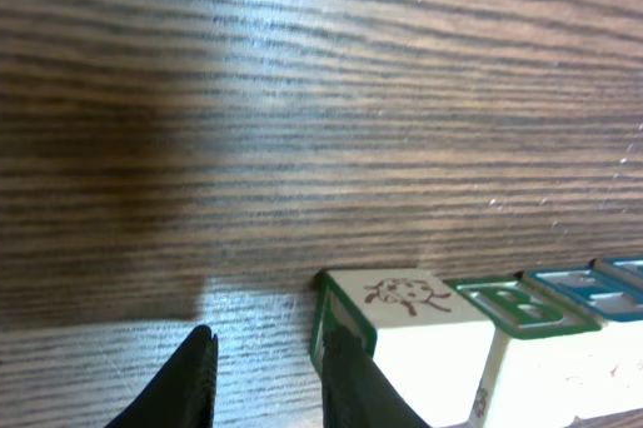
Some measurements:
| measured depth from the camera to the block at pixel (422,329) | 3 inches |
